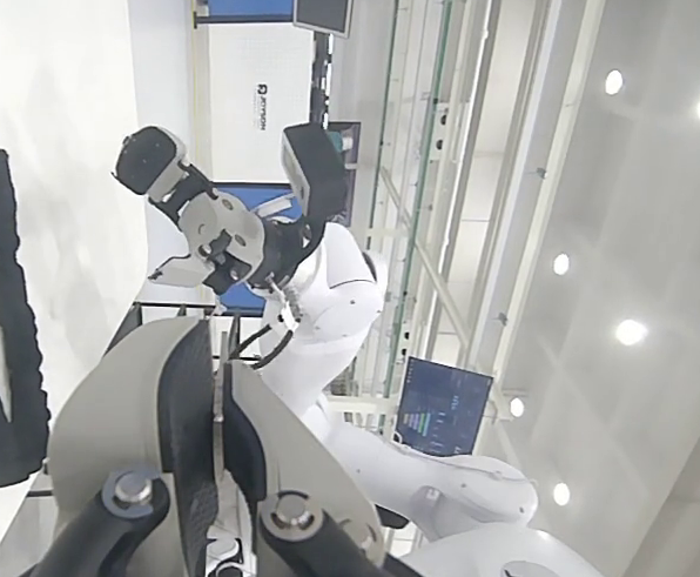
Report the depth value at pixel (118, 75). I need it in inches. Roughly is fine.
27 inches
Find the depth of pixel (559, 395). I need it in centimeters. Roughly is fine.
567 centimeters
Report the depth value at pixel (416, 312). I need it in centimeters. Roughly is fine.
634 centimeters
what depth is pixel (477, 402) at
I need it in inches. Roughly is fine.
170 inches
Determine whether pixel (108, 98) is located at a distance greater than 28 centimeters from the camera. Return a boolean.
true
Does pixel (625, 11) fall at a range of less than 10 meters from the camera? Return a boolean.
true
